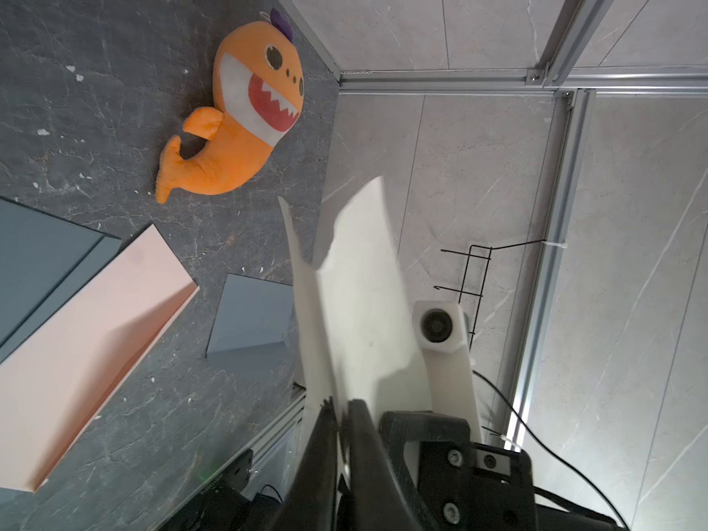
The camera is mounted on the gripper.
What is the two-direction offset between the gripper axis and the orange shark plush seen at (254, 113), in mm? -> It's 101 mm to the left and 69 mm up in the gripper's frame.
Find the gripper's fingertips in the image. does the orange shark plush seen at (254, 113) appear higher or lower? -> The orange shark plush seen at (254, 113) is higher in the image.
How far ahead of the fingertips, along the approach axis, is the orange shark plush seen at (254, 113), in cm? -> 30.5 cm more.
